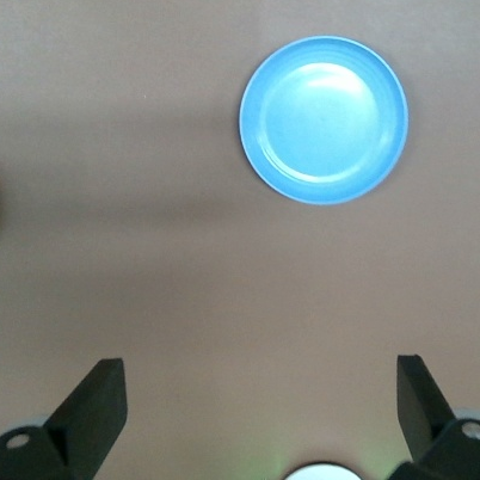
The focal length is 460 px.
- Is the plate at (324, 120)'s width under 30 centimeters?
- Yep.
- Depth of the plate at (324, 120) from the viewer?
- 55.6 centimeters.
